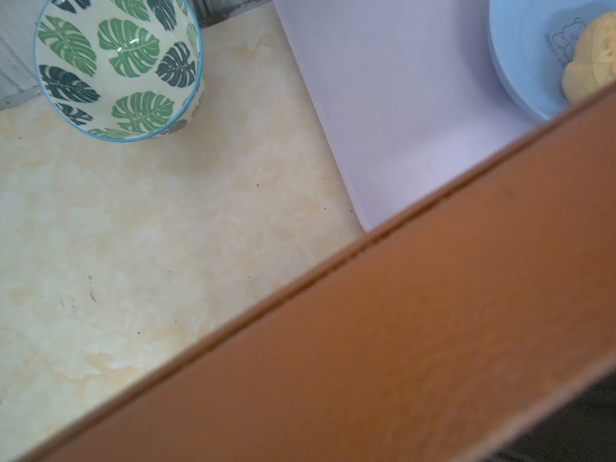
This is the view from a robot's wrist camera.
[request] What's the z-distance of pixel (355, 186) from the camera, in centimeters?
[reply] Somewhere near 24.5 cm.
[request] Quick check: how far is pixel (385, 204) from pixel (146, 212), in centimeters?
[reply] Around 22.5 cm.
[request] Can you measure pixel (72, 82) to pixel (419, 35), in centimeters?
[reply] About 30.1 cm.
[request] What distance separates pixel (419, 35) from the camera, in centimeters?
[reply] 24.9 cm, roughly.
[request] Tell me the distance from the viewpoint to pixel (183, 168). Report lengths in centimeters.
[reply] 26.3 cm, roughly.
[request] So how far away from us is pixel (72, 82) in this picture, in centimeters?
[reply] The camera is 23.6 cm from pixel (72, 82).
